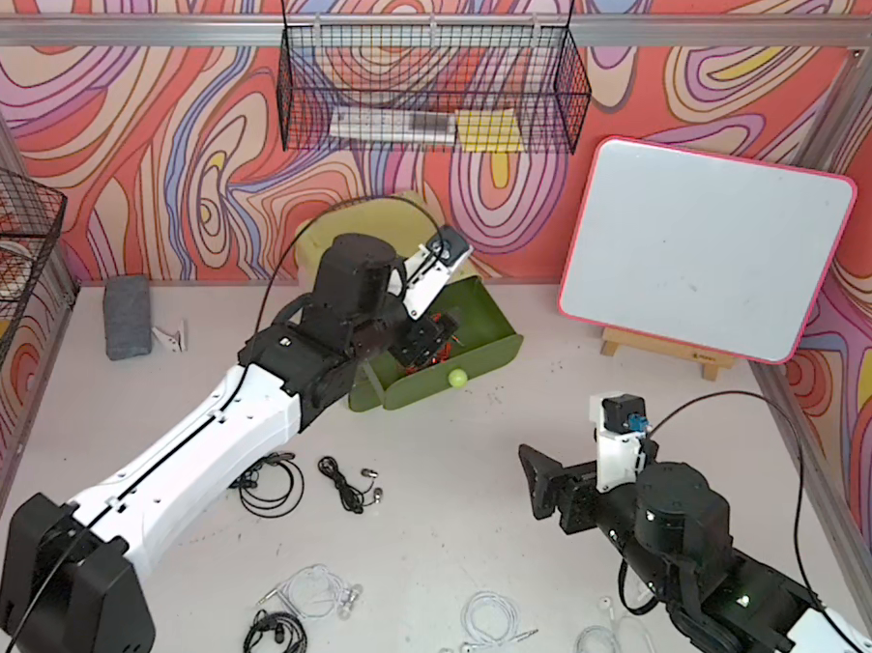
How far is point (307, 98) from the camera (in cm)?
100.8
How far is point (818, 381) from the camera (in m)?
1.073
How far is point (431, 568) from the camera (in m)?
0.909
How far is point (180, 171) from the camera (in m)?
1.095
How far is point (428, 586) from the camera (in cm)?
89.5
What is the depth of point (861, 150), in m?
0.978
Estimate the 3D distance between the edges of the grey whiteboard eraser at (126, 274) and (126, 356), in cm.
15.5
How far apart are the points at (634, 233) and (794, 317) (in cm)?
26.1
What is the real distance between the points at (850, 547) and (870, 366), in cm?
24.7
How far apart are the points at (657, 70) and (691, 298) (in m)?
0.328
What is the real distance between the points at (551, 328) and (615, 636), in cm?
48.3
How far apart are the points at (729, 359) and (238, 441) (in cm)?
82.8
